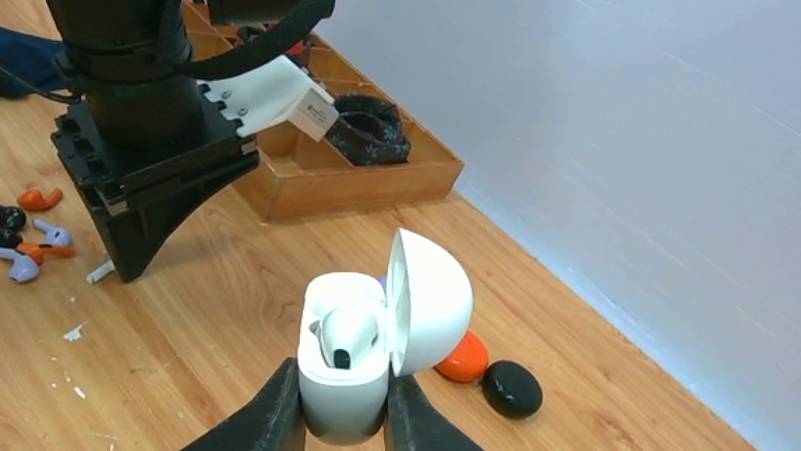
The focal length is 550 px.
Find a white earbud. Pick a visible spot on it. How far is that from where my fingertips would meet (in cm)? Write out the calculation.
Where the fingertips would meet: at (347, 373), depth ≈ 14.9 cm
White earbud: at (349, 327), depth ≈ 11.9 cm
Forward = object depth - fingertip depth = 11.9 - 14.9 = -3.0 cm
Right of the fingertips ≈ 0.2 cm
Down from the fingertips ≈ -1.4 cm
Straight-line distance = sqrt(forward^2 + right^2 + down^2) = sqrt((-3.0)^2 + 0.2^2 + (-1.4)^2) = 3.3 cm
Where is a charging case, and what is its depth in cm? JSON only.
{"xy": [423, 306], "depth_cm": 11.3}
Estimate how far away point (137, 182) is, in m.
0.28
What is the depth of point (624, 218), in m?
0.58
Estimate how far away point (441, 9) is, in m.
0.66
